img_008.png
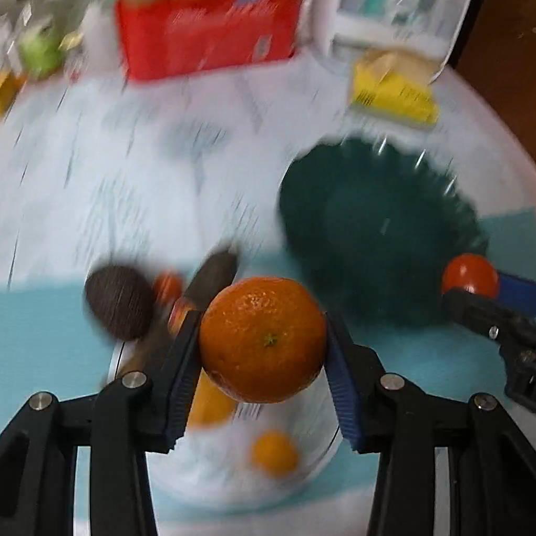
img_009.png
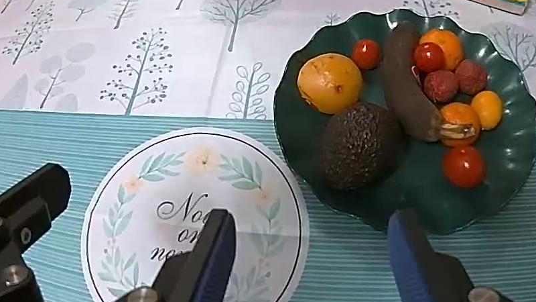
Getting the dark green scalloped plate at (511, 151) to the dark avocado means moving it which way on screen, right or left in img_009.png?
left
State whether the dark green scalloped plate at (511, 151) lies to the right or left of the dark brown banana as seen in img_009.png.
right
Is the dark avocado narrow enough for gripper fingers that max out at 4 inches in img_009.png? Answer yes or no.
yes
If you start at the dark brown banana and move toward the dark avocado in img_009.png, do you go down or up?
down
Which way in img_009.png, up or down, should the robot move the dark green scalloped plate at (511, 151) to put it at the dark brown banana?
up
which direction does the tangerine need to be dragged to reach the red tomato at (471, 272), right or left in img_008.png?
right
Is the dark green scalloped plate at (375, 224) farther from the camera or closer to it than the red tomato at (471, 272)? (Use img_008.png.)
farther
